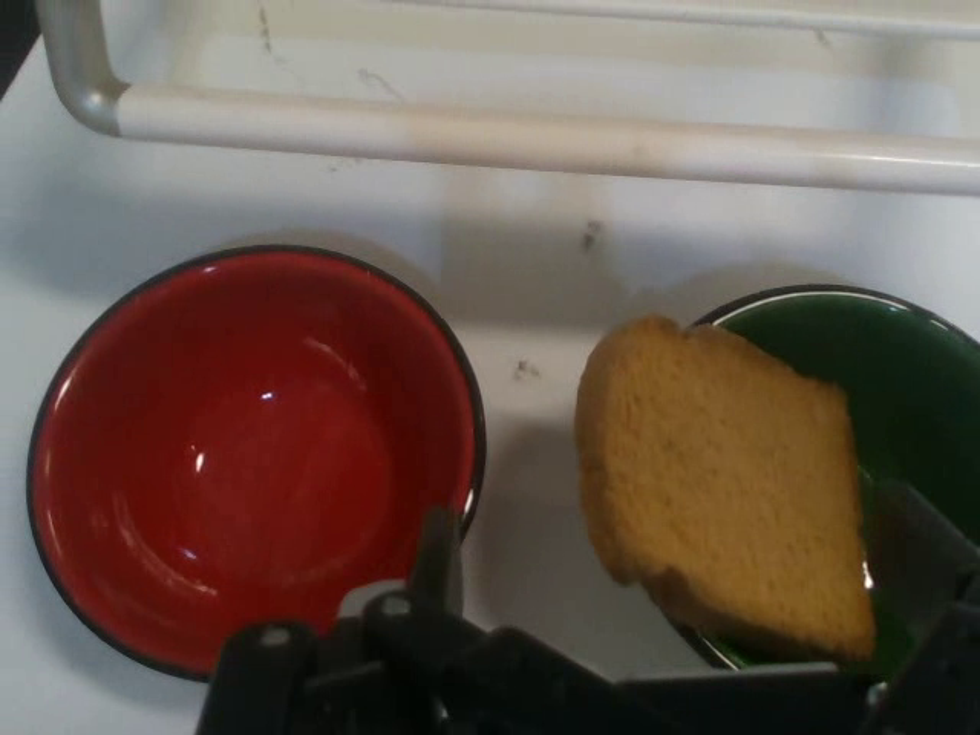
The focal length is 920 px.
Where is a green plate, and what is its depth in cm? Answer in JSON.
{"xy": [904, 368], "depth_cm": 34.5}
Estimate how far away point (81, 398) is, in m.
0.33
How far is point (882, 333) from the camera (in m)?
0.34
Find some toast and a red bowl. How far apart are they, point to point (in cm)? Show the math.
Toast: at (720, 484), depth: about 29.6 cm
Red bowl: at (253, 454), depth: about 37.3 cm
Gap in the image plane: about 16.8 cm
Depth gap = 37.3 - 29.6 = 7.7 cm
Distance = sqrt(gap in the image plane^2 + depth gap^2) = sqrt(16.8^2 + 7.7^2) = 18.5 cm
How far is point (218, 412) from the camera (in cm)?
37.4
